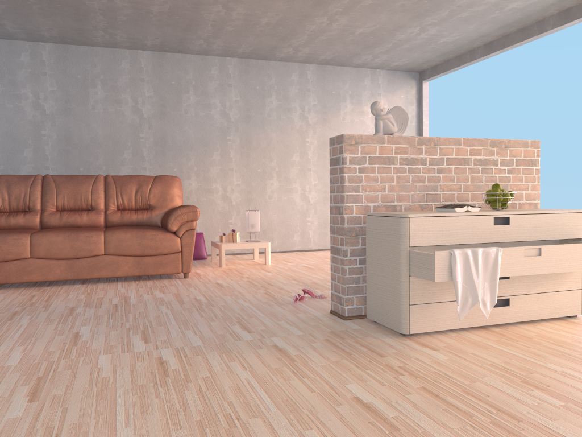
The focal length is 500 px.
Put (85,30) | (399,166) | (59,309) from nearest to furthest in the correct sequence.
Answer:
(399,166) → (59,309) → (85,30)

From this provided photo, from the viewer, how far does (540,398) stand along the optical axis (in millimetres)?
1729

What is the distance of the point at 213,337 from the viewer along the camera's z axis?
254 cm

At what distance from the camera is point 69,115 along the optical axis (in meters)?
5.72

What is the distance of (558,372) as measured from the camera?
6.47ft

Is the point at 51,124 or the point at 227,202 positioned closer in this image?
the point at 51,124

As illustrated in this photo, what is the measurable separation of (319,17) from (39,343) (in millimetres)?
3892

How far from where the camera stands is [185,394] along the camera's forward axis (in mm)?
1806

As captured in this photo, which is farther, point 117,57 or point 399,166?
point 117,57

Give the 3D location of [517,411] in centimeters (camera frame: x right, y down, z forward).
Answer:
(73, 62, 162)

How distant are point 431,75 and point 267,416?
6218 mm

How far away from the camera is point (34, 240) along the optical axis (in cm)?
407

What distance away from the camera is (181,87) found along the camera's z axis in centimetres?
611

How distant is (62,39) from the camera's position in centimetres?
551

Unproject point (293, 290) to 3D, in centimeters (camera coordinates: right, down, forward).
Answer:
(2, 55, 384)

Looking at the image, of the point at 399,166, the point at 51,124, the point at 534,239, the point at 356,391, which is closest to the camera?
the point at 356,391

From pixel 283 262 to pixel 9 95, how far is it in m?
3.52

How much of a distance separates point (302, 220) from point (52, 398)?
5023 millimetres

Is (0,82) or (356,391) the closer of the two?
(356,391)

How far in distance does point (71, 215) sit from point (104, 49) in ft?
7.29

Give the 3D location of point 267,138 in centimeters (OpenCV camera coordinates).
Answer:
(-30, -103, 648)

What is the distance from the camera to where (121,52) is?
231 inches

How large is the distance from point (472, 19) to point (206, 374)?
4546 mm
